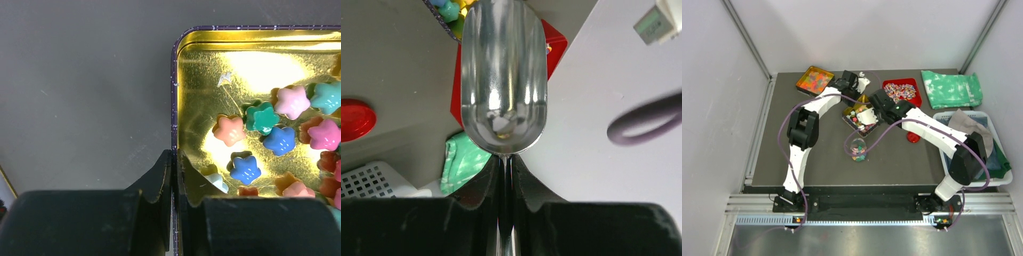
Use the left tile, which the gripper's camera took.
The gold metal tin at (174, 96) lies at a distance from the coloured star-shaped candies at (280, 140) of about 0.100 meters.
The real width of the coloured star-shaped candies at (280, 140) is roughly 0.023 meters.
